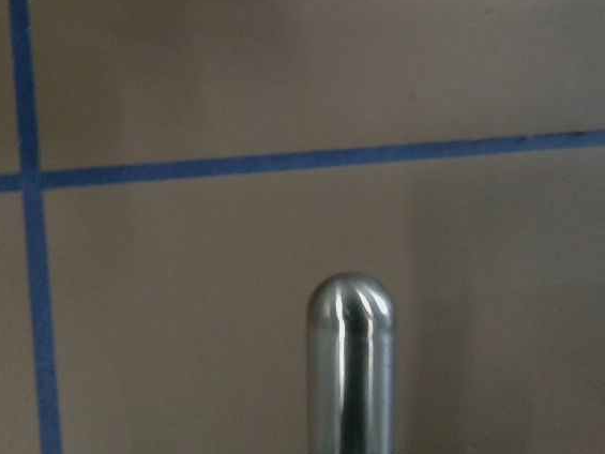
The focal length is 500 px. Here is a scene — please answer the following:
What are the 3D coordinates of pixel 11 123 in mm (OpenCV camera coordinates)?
(-155, -55, 268)

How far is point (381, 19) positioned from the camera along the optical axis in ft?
0.96

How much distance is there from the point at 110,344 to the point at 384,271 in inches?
5.84

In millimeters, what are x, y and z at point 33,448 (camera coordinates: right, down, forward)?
(-133, 109, 249)

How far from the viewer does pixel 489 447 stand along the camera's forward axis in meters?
0.27

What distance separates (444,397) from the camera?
0.879ft

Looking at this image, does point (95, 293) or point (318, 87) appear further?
point (318, 87)

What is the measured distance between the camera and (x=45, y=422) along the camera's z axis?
25.1 centimetres

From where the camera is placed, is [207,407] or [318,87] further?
[318,87]

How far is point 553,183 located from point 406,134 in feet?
0.30

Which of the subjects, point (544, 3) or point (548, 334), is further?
point (544, 3)

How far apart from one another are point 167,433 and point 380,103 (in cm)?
21.1

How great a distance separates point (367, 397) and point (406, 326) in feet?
0.44

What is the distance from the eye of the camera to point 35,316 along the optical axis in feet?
0.84

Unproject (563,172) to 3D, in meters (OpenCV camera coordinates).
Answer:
(0.154, -0.032, 0.289)

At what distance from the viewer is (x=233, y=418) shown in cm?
25.8

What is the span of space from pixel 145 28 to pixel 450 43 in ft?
0.58

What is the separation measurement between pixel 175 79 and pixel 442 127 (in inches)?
6.07

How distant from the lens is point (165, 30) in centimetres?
28.1

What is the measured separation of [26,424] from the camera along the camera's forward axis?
0.25 metres

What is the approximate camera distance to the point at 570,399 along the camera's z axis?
0.894 ft
